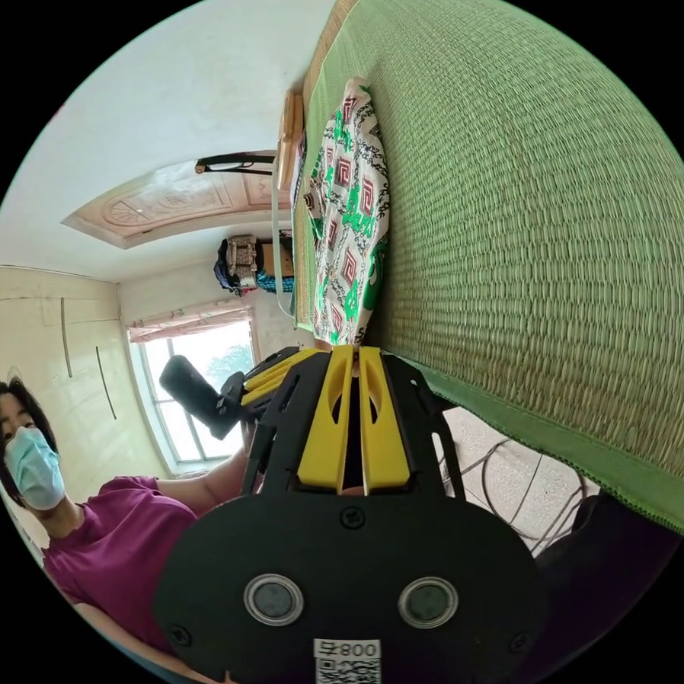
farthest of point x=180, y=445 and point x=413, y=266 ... Point x=180, y=445
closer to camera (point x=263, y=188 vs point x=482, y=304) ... Point x=482, y=304
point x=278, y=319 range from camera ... 10.6 feet
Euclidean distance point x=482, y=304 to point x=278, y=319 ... 10.9 feet
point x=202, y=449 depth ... 11.2 feet
